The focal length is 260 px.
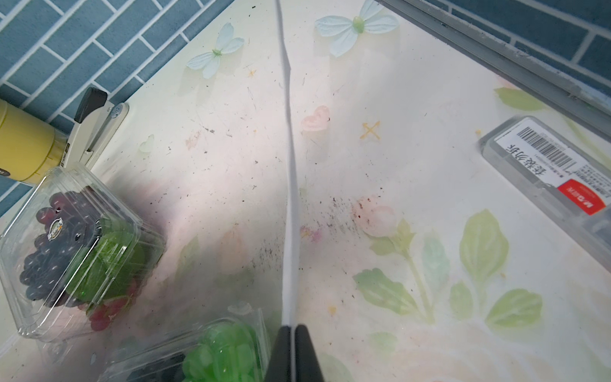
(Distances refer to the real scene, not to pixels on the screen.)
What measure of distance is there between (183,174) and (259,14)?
29.1 cm

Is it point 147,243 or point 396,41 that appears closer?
point 147,243

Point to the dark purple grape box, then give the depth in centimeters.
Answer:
(76, 244), 26.0 centimeters

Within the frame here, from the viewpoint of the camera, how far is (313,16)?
388 mm

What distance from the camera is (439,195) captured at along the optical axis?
0.24 meters

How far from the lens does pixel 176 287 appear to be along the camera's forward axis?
0.30m

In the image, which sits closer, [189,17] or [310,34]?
[310,34]

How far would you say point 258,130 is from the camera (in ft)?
1.13

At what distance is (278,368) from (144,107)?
52.7 centimetres

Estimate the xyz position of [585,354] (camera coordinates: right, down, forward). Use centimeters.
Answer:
(18.0, 9.8, 17.9)

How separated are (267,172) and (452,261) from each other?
0.20 m

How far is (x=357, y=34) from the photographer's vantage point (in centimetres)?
34.6

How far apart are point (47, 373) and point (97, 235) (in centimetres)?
23.7

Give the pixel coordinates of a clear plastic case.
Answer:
(567, 192)

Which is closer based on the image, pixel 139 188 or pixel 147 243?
pixel 147 243

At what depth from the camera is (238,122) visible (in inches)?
14.28

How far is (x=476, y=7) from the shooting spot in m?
0.31

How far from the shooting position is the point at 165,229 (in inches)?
13.39

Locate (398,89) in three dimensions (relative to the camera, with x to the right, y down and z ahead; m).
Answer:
(0.103, -0.105, 0.296)

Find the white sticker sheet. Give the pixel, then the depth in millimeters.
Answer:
(288, 188), 292 millimeters
